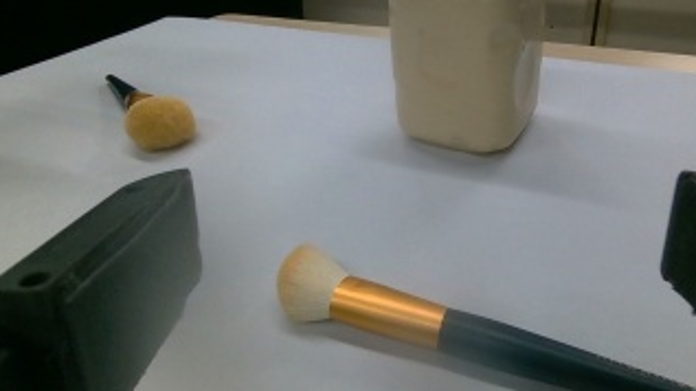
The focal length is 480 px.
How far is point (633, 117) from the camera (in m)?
0.334
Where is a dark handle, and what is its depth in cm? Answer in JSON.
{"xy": [477, 339], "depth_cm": 17.7}
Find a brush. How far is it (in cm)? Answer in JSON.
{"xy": [323, 293], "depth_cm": 19.7}
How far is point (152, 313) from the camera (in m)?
0.073
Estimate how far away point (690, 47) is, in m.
1.353
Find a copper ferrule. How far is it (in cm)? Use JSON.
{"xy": [380, 310], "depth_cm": 19.0}
